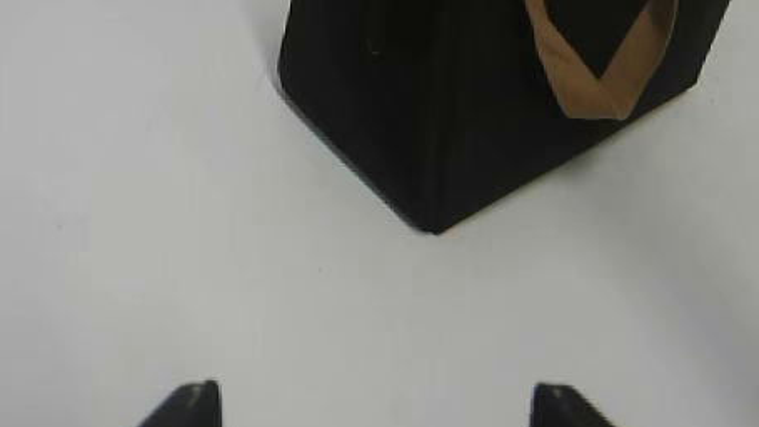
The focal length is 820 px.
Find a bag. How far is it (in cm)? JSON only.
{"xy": [492, 35], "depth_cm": 39.4}
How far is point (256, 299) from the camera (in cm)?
41.3
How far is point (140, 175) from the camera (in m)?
0.458
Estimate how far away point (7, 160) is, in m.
0.456
